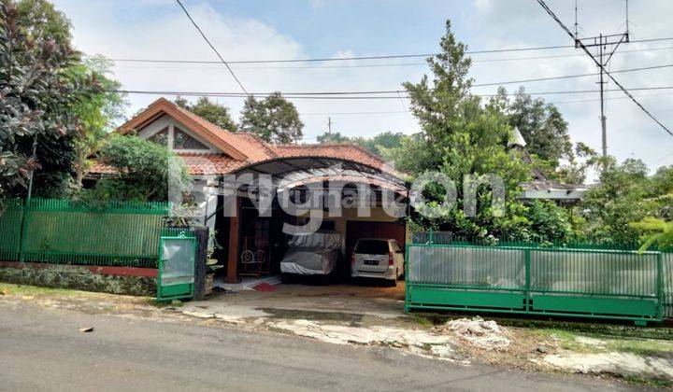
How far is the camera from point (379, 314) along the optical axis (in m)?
8.45

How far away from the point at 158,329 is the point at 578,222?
860 centimetres

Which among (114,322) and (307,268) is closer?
(114,322)

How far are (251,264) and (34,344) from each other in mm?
8775

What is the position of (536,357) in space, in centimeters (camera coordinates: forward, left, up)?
(611, -288, -234)

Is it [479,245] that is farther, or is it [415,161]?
[415,161]

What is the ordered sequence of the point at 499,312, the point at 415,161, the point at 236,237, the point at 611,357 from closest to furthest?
1. the point at 611,357
2. the point at 499,312
3. the point at 415,161
4. the point at 236,237

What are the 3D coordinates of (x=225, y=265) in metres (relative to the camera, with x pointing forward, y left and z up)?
(13.73, 3.59, -2.26)

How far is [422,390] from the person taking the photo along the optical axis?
15.2ft

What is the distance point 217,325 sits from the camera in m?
7.16

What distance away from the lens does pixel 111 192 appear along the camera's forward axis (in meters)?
10.1

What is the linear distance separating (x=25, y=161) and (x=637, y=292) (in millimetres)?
12298

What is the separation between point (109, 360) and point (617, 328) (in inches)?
320

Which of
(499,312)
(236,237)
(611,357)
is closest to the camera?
(611,357)

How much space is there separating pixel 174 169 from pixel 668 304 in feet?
34.6

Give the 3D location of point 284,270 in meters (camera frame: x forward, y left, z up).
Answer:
(12.66, 1.55, -2.22)

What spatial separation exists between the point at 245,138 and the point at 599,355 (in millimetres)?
15774

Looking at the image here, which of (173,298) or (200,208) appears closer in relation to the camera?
(173,298)

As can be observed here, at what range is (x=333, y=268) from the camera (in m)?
13.2

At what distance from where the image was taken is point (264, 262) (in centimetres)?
1460

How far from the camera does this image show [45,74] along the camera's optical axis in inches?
363

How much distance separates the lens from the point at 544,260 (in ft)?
26.1

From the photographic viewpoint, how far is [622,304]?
765 cm
